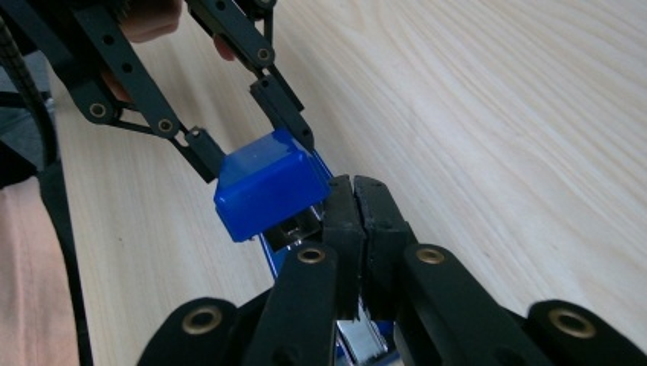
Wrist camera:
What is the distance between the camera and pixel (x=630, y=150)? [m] 0.177 m
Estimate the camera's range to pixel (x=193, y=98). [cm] 24.3 cm
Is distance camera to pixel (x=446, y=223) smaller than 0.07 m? No
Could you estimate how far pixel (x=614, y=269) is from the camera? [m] 0.157 m
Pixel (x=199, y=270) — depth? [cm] 19.0 cm
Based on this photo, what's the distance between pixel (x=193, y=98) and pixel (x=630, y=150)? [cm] 27.3 cm
